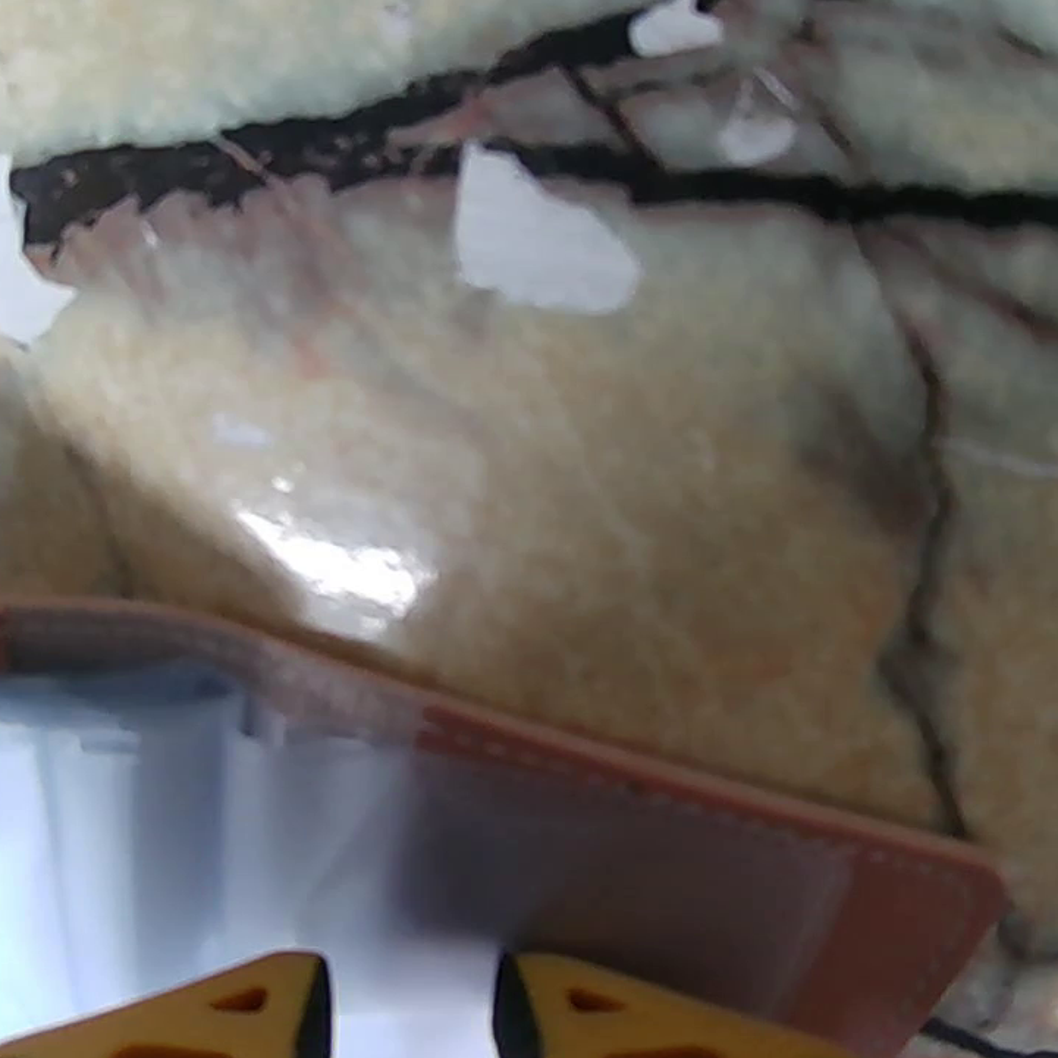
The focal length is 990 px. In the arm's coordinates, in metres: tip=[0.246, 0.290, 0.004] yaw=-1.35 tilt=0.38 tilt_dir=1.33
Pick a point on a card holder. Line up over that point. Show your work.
Card holder: at (694, 825)
Spot straight below the gripper: (449, 913)
Error right in the image ≈ 0.022 m
Error up in the image ≈ 0.017 m
Image right, in the arm's axes = (cos(yaw), sin(yaw)) = (cos(-1.35), sin(-1.35)) = (0.219, -0.976)
Image up, in the arm's axes = (-sin(yaw), cos(yaw)) = (0.976, 0.219)
Move = error right × image right + error up × image up = 0.022 × (0.219, -0.976) + 0.017 × (0.976, 0.219) = (0.021, -0.018) m
New position = tip + move = (0.246, 0.290) + (0.021, -0.018) = (0.267, 0.272) m
Distance to move = √(0.021² + (-0.018)²) = 0.028 m
Lined up to begin with (within 0.02 m)? 0.028 ≥ 0.02, so no
